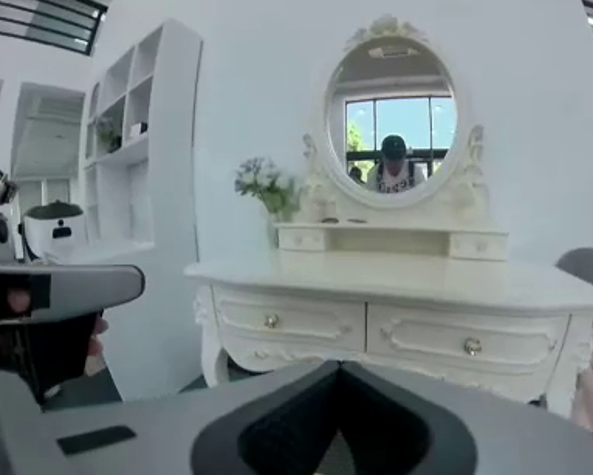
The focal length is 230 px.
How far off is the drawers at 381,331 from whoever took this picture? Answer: Along the camera's viewing axis, the drawers at 381,331 are 416 mm out.
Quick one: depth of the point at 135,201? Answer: The camera's distance to the point at 135,201 comes out to 1451 mm.
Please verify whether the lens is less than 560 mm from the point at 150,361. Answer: No
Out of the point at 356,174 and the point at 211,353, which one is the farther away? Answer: As for the point at 356,174 and the point at 211,353, the farther away is the point at 356,174.
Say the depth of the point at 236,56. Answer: The depth of the point at 236,56 is 957 mm.
